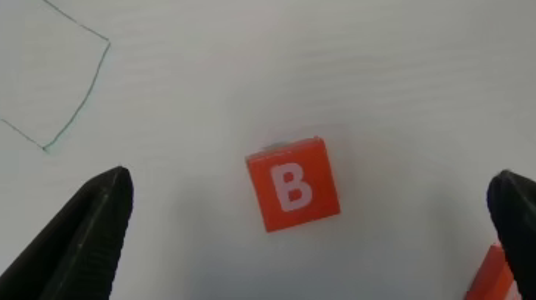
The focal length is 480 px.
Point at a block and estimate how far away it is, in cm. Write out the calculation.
Location: (289, 171)
Edges: (283, 147), (304, 222)
Apparent size = sqrt((304 - 283)^2 + (222 - 147)^2) = 78 px
True size ≈ 2.9 cm
Distance = focal length * true size / apparent size = 480 * 2.9 / 78 = 17.8 cm
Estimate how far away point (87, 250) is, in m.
0.097
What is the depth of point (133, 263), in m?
0.198
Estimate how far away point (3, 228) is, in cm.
19.3
